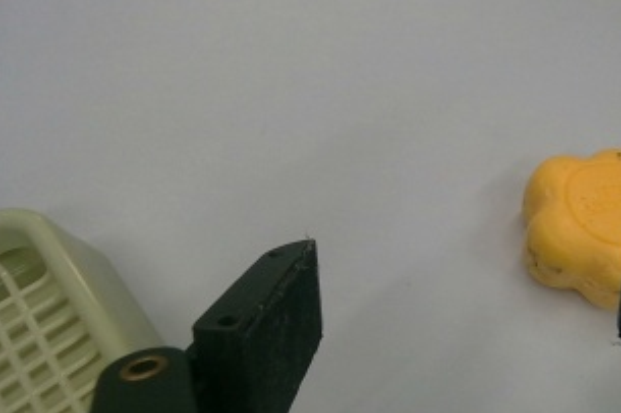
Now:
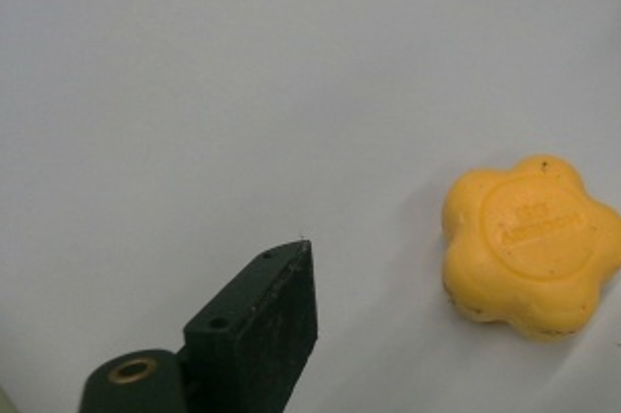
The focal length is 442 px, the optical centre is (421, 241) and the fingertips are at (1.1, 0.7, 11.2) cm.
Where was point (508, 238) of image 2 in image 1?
[589, 210]
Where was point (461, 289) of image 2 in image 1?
[546, 249]
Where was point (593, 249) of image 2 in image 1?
out of view
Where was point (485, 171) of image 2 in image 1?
[567, 157]
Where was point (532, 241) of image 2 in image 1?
[610, 213]
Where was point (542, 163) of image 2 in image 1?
[617, 154]
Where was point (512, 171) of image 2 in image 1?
[591, 158]
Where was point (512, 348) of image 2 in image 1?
[579, 315]
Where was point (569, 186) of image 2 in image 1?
out of view
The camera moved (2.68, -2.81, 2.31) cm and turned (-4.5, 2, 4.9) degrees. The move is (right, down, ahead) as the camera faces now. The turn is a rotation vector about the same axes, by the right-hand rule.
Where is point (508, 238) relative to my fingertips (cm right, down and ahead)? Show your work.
Same point in image 1: (589, 210)
Lens distortion: small
Without the rotation = (589, 210) rotated by (4.5, -2, -4.9) degrees = (568, 162)
Parallax in y = 162 - 238 = -76 px
Pixels from centre = 162 - 241 = -79 px
Depth = (focal length · move down - pixels from centre · move ahead) / parallax = (442 · (-2.81) - (-79) · 2.31) / (-76) = (-1242.02 - (-182.49)) / (-76) = -1059.53 / (-76) = 13.9 cm
Right of the camera = (x - centre x) · depth / focal length = (508 - 421) · 13.9 / 442 = 2.7 cm
Down from the camera = (y - centre y) · depth / focal length = (238 - 241) · 13.9 / 442 = -0.1 cm
From the fingertips = (right, down, depth) - fingertips = (2.7, -0.1, 13.9) - (1.1, 0.7, 11.2) = (1.6, -0.8, 2.7) cm
Would closing now pinch that exact spot? no
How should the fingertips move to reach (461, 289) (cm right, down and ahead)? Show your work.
Same point in image 1: (546, 249)
Lens distortion: small
Without the rotation = (546, 249) rotated by (4.5, -2, -4.9) degrees = (529, 204)
Parallax in y = 204 - 289 = -85 px
Pixels from centre = 204 - 241 = -37 px
Depth = (focal length · move down - pixels from centre · move ahead) / parallax = (442 · (-2.81) - (-37) · 2.31) / (-85) = (-1242.02 - (-85.47)) / (-85) = -1156.55 / (-85) = 13.6 cm
Right of the camera = (x - centre x) · depth / focal length = (461 - 421) · 13.6 / 442 = 1.2 cm
Down from the camera = (y - centre y) · depth / focal length = (289 - 241) · 13.6 / 442 = 1.5 cm
From the fingertips = (right, down, depth) - fingertips = (1.2, 1.5, 13.6) - (1.1, 0.7, 11.2) = (0.1, 0.8, 2.4) cm
Would closing now pinch that exact spot? no
